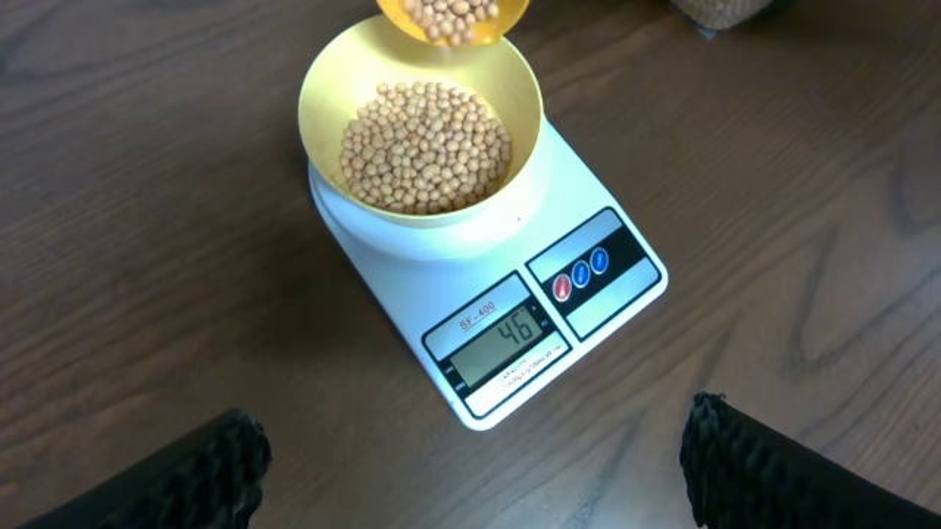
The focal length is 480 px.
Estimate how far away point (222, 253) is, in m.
0.287
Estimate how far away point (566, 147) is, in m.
0.303
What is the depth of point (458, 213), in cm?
22.2
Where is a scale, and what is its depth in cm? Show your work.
Pixel: (507, 291)
Edge pixels: (383, 309), (580, 162)
Apparent size = √((580 − 383)² + (309 − 162)²) = 246 px
Physical size ≈ 15.0 cm
Distance from the camera = focal length × physical size ÷ apparent size = 480 × 15.0 ÷ 246 = 29.3 cm
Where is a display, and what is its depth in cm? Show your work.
Pixel: (515, 332)
Edge pixels: (459, 374), (533, 318)
Apparent size = √((533 − 459)² + (374 − 318)²) = 93 px
Physical size ≈ 5.2 cm
Distance from the camera = focal length × physical size ÷ apparent size = 480 × 5.2 ÷ 93 = 26.8 cm
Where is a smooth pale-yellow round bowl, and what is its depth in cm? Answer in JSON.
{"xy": [374, 56], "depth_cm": 26.0}
